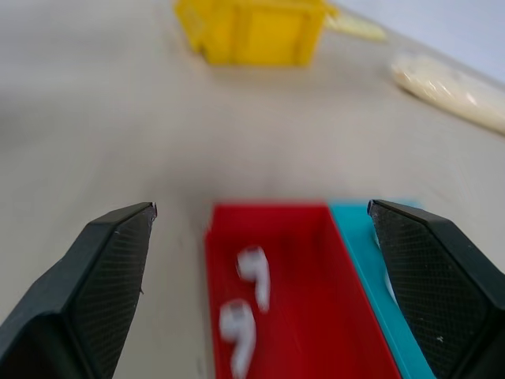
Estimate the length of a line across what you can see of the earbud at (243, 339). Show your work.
Physical size ≈ 1.8 cm
Edge pixels: (223, 339), (255, 339)
Apparent size = 255 - 223 = 32 px
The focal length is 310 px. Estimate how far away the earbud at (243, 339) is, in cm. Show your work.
Depth = focal length * physical size / apparent size = 310 * 1.8 / 32 = 17.4 cm
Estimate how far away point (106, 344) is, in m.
0.066
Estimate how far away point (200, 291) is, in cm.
18.7
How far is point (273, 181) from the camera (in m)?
0.269
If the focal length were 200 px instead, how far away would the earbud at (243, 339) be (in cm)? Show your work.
Depth = focal length * physical size / apparent size = 200 * 1.8 / 32 = 11.2 cm
